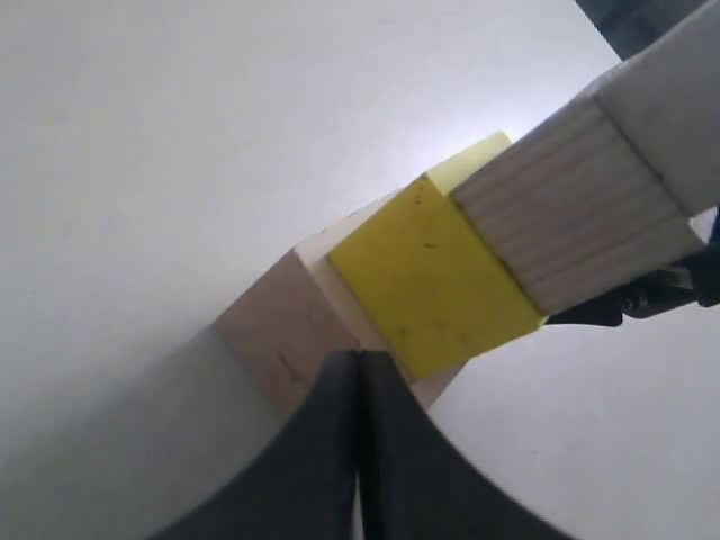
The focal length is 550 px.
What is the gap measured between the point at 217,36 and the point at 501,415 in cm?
29.3

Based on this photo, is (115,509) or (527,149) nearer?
(527,149)

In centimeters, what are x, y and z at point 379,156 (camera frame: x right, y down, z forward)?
(1.5, -6.1, 38.5)

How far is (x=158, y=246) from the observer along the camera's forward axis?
0.863 feet

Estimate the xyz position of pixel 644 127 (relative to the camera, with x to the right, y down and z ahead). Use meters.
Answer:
(0.070, -0.029, 0.136)

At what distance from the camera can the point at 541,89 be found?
58.9cm

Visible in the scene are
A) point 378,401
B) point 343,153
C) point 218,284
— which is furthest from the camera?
point 343,153

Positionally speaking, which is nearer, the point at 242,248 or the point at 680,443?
the point at 242,248

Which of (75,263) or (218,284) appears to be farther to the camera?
(218,284)

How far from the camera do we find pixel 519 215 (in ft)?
0.53

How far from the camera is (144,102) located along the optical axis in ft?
0.97

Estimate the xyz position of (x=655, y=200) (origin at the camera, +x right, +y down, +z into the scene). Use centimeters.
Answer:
(7.5, -1.1, 14.1)

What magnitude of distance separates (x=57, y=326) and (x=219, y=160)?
0.402ft

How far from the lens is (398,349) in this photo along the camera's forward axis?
0.21 metres

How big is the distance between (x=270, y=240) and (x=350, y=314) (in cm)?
10.9

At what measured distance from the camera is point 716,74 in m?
0.12

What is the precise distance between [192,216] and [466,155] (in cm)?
15.0

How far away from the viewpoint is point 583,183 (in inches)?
5.83

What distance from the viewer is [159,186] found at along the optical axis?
0.28 meters

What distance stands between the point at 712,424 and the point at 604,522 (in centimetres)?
19.4

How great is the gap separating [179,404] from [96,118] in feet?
0.48

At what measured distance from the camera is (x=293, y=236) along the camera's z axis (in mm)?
310

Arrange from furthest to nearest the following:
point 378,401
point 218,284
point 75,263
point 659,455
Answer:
point 659,455
point 218,284
point 75,263
point 378,401
